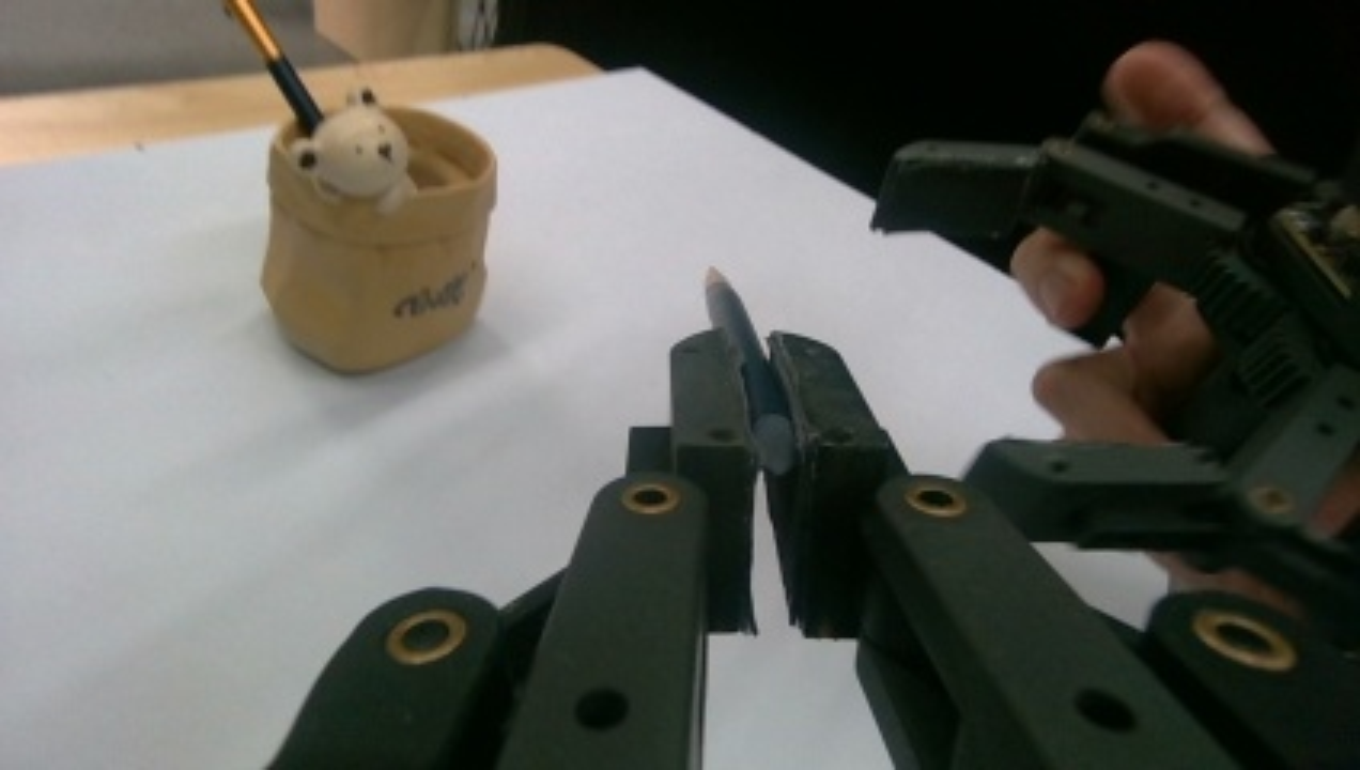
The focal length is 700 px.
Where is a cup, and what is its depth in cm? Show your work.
Location: (376, 267)
Endpoints: (371, 369), (385, 106)
Size in the image = sqrt((385 - 371)^2 + (369 - 106)^2) = 263 px
Actual size: about 9.7 cm
Distance from the camera = focal length * actual size / size in the image = 700 * 9.7 / 263 = 25.8 cm
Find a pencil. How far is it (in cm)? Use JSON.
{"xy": [739, 338], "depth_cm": 12.0}
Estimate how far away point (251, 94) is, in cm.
43.9
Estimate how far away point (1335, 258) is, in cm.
14.5
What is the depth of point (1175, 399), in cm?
19.0
